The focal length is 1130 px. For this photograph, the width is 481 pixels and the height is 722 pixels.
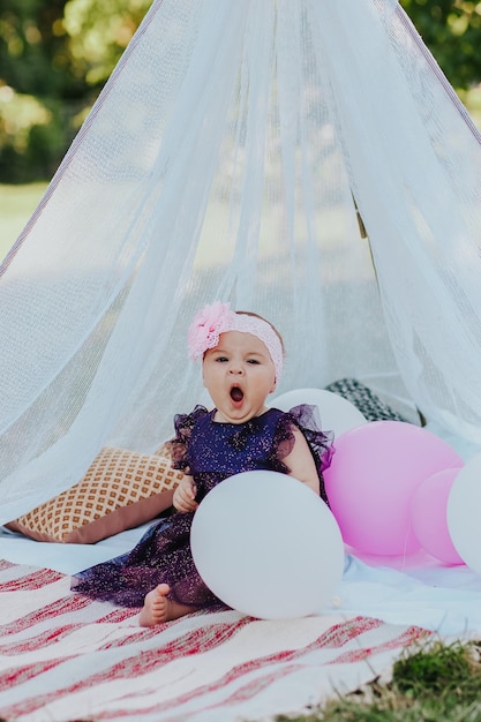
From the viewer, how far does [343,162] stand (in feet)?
11.8

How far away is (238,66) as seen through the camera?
3123mm

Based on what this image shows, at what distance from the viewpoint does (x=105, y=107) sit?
9.57ft

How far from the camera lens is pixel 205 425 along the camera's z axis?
298 centimetres

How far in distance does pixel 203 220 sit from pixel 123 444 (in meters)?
0.87

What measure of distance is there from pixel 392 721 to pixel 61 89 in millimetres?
11541

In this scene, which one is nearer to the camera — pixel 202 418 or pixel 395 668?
pixel 395 668

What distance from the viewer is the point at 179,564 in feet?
9.32

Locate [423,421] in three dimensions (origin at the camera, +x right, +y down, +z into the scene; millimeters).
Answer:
(670, 221, 4145)

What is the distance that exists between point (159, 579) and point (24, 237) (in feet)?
3.12

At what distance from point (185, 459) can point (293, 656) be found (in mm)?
746

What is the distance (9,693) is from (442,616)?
0.96 m

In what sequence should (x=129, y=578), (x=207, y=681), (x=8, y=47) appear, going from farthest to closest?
(x=8, y=47), (x=129, y=578), (x=207, y=681)

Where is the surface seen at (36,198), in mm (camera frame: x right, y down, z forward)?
(-1956, -1552, 10859)

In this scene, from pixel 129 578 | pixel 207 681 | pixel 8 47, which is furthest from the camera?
pixel 8 47

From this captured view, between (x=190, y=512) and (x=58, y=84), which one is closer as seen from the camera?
(x=190, y=512)

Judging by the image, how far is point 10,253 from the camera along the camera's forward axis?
9.82 feet

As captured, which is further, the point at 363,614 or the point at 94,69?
the point at 94,69

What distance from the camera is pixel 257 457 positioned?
2.85 m

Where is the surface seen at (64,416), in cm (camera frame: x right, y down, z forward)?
(-48, 15, 311)

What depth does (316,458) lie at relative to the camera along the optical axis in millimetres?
2908

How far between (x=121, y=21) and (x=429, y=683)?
10.3m

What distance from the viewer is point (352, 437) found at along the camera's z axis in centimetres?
305
